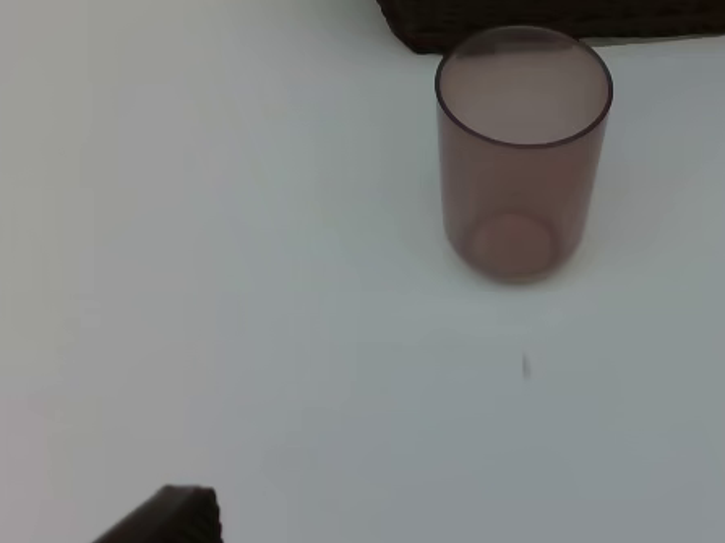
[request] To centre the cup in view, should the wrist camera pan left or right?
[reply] Right
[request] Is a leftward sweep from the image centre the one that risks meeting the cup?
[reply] No
